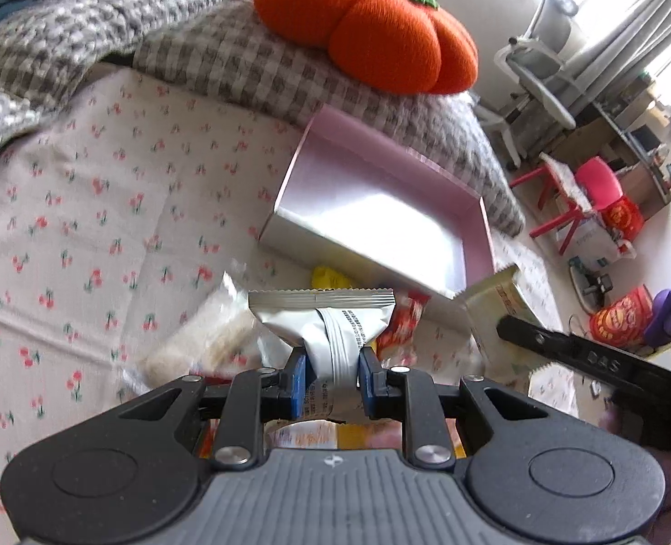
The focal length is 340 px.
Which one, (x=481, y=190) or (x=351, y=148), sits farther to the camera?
(x=481, y=190)

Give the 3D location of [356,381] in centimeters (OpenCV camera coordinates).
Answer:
(0.9, 4.3, 13.0)

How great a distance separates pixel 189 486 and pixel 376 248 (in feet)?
1.03

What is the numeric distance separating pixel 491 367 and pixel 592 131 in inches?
93.71

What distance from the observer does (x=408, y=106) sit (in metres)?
0.42

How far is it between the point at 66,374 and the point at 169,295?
9.8 cm

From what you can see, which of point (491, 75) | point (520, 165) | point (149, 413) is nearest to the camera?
point (149, 413)

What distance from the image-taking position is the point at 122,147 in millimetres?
265

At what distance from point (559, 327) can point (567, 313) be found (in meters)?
0.97

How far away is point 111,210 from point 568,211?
5.342 ft

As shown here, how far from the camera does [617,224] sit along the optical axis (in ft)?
4.05

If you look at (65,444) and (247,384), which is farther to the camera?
(247,384)

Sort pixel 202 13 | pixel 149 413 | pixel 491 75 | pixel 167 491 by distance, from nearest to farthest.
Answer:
pixel 167 491
pixel 149 413
pixel 202 13
pixel 491 75

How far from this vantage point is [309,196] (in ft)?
1.11

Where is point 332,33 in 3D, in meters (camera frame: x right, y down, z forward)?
(-0.003, -0.274, 0.318)

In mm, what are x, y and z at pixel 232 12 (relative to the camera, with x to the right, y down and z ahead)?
(-141, -361, 353)

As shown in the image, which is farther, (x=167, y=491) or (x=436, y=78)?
(x=436, y=78)

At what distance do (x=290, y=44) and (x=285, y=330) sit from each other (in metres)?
0.38

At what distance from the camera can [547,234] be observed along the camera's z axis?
4.932ft

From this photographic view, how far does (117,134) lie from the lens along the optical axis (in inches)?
10.53

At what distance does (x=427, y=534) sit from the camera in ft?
0.13

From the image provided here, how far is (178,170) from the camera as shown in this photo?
28.4 centimetres

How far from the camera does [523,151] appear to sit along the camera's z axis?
183.3 centimetres
